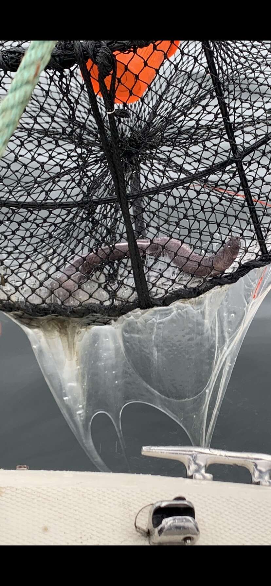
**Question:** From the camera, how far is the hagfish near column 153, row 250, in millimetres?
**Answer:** about 1379 mm

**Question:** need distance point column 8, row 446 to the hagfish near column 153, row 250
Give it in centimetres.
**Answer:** about 48.7 cm

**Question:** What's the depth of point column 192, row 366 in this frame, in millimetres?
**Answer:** about 1424 mm

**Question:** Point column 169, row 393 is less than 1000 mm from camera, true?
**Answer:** no

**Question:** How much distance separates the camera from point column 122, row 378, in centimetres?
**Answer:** about 143.9 cm

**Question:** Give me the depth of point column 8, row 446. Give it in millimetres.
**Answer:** about 1538 mm

